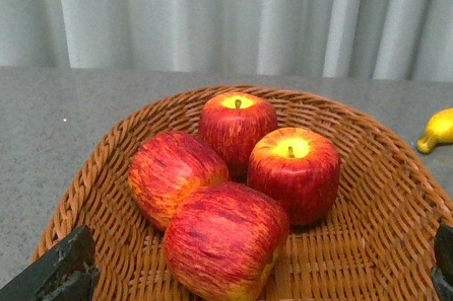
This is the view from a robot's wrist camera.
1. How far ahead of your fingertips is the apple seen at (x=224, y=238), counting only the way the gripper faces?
~8.5 cm
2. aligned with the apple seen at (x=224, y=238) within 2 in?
no
